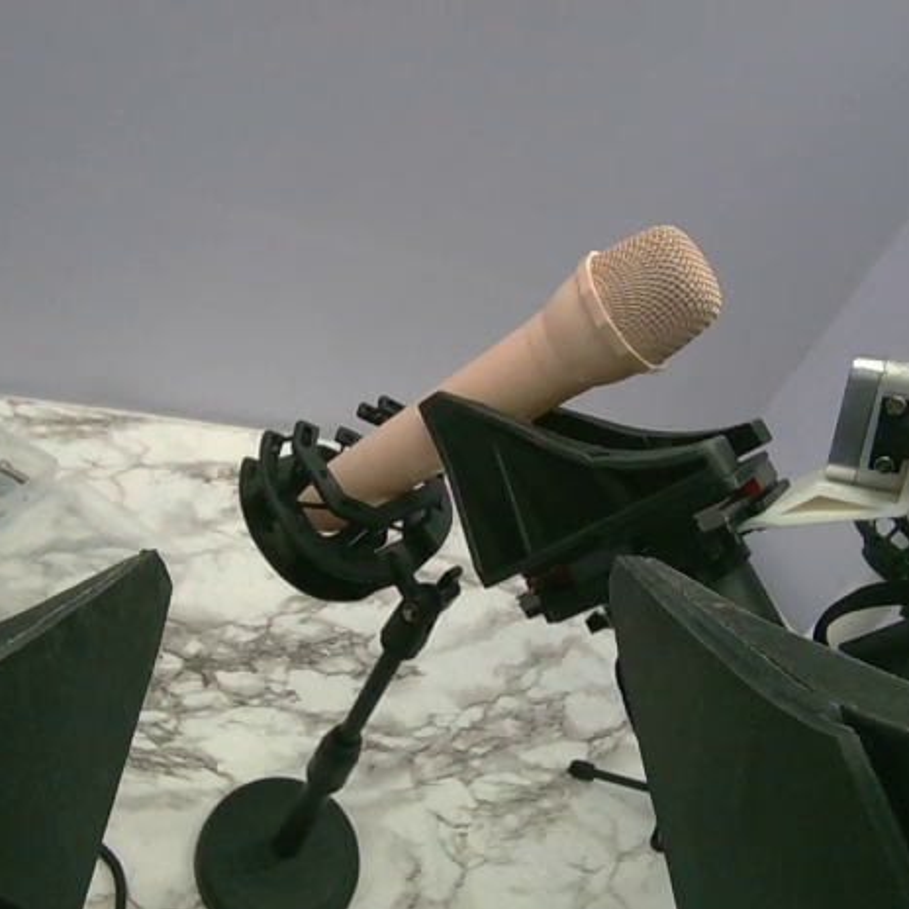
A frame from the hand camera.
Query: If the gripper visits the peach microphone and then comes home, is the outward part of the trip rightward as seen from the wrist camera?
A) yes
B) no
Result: A
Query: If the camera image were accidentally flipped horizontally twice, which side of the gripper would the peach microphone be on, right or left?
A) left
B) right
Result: B
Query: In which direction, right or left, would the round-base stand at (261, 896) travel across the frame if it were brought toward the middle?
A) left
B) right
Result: B
